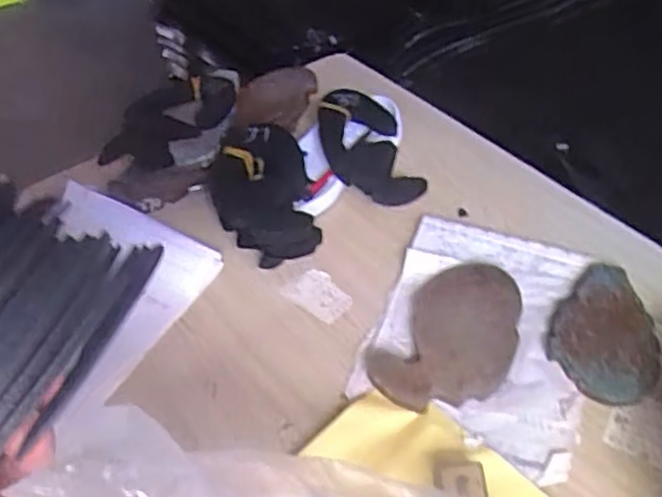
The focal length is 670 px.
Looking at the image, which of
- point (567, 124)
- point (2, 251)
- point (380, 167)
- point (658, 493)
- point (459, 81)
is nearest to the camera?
point (2, 251)

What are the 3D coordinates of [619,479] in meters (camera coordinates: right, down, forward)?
(0.236, 0.189, 0.548)

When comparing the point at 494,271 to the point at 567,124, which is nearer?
the point at 494,271

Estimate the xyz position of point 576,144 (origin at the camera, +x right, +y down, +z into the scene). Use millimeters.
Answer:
(332, -140, 900)

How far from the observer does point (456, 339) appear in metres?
0.616

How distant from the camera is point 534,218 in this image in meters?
0.752

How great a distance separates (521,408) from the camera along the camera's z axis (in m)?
0.588

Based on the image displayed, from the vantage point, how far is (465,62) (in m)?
1.107

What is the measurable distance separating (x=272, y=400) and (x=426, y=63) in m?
0.691

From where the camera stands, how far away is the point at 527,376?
608 millimetres

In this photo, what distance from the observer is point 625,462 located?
0.561 meters

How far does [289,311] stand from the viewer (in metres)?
0.688

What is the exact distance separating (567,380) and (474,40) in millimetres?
715

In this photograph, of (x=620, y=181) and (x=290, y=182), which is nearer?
(x=290, y=182)

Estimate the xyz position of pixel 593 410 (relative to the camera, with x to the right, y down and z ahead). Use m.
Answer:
(0.232, 0.144, 0.593)

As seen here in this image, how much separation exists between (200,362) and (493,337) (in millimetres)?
278

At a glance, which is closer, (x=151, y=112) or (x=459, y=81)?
(x=151, y=112)

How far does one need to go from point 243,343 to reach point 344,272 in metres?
0.130

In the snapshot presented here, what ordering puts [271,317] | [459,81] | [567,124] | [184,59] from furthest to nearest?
[184,59]
[459,81]
[567,124]
[271,317]

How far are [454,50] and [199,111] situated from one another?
521 mm

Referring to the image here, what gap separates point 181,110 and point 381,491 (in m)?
0.566

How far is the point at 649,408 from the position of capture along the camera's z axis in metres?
0.596

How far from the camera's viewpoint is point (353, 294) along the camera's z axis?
687mm
